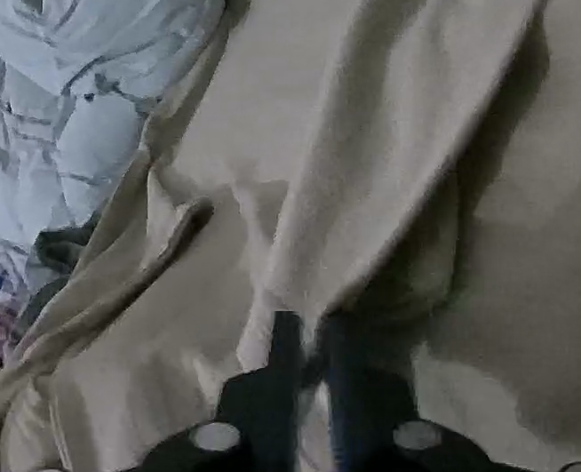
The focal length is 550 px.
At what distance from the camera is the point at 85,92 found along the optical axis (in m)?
0.525

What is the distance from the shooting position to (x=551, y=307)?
0.101 meters

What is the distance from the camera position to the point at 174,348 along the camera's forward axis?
7.10 inches

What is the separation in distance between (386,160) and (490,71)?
3.6 cm

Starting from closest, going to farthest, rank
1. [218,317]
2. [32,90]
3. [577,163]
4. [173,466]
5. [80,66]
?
1. [173,466]
2. [577,163]
3. [218,317]
4. [80,66]
5. [32,90]

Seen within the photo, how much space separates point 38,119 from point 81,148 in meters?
0.154

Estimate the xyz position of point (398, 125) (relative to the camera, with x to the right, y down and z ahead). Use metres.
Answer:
(0.029, -0.029, 0.142)

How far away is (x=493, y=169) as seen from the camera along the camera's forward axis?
0.125 metres

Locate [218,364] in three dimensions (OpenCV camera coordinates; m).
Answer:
(-0.022, 0.040, 0.165)

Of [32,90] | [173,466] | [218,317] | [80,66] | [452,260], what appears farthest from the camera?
[32,90]

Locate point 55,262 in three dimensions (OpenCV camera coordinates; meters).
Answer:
(-0.195, 0.025, 0.426)

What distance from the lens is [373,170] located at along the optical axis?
5.53 inches

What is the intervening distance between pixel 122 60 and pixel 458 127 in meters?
0.437

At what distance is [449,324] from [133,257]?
24.5 centimetres

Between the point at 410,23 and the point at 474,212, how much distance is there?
0.069 metres

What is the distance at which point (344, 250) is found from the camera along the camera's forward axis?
0.442ft

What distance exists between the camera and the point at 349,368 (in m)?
0.100

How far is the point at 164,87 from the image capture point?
1.633ft

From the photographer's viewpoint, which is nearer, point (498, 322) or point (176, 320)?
point (498, 322)

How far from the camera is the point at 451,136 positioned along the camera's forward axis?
12.6cm

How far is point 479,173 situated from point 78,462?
153 mm

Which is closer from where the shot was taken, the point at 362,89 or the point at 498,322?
the point at 498,322

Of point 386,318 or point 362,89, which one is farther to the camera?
point 362,89
